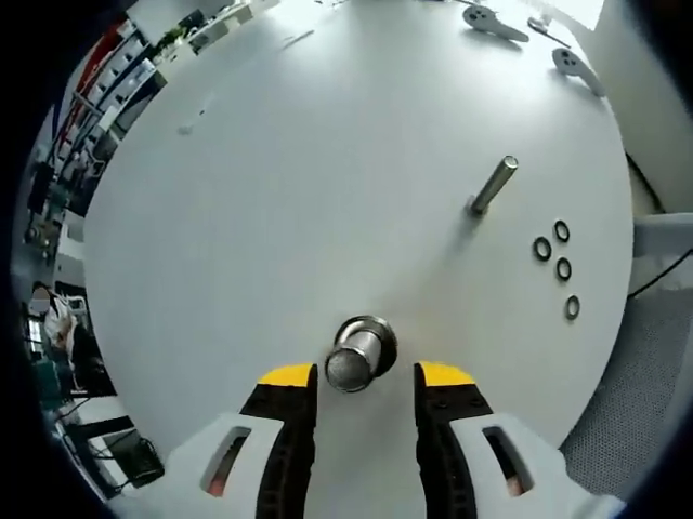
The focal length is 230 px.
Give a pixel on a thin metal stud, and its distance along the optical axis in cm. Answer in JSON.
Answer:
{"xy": [493, 186], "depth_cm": 10.5}

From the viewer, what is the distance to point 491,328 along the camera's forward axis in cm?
12.9

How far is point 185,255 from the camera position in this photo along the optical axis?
172mm

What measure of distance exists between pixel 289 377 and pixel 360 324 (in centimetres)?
5.6

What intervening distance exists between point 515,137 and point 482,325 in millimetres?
170

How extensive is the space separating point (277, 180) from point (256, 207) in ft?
0.093

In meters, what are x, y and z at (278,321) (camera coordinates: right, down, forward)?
(-0.058, 0.040, 0.148)

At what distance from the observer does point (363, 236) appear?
15.2 centimetres

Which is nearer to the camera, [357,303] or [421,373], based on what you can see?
[421,373]

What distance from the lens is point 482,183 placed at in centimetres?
14.8

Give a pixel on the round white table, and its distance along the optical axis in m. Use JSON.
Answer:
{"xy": [303, 195], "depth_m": 0.164}

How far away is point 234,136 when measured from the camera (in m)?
0.194

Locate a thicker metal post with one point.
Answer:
(361, 351)

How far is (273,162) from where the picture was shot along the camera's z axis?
0.576 ft

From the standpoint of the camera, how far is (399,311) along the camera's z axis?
139 mm

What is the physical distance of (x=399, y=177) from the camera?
0.515 ft

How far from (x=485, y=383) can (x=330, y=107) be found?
0.861 feet

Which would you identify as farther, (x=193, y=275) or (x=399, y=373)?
(x=193, y=275)

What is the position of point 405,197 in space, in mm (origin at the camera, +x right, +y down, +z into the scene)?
(29, -47, 153)

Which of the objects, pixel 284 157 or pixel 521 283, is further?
pixel 284 157
